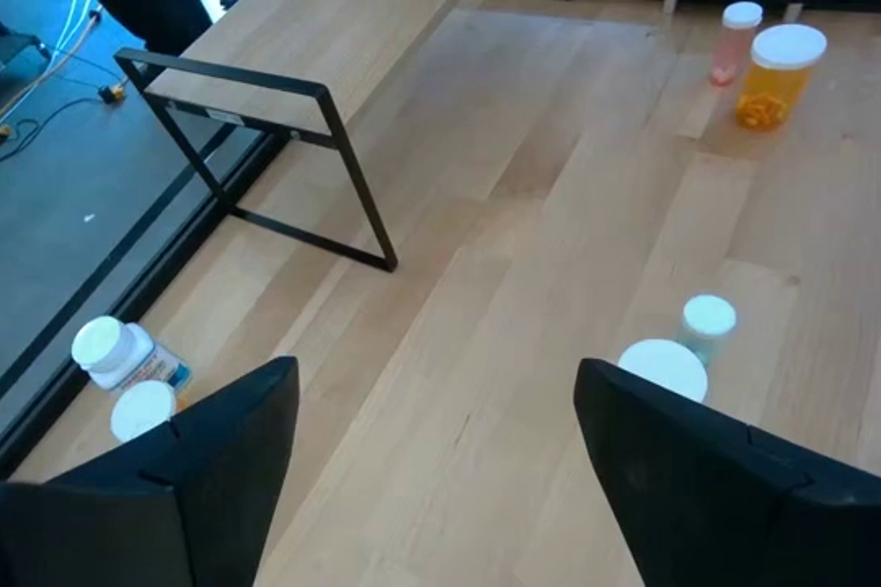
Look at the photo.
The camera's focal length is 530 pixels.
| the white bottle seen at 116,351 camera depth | 378 mm |
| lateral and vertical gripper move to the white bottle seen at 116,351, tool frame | 206 mm to the left, 110 mm down |
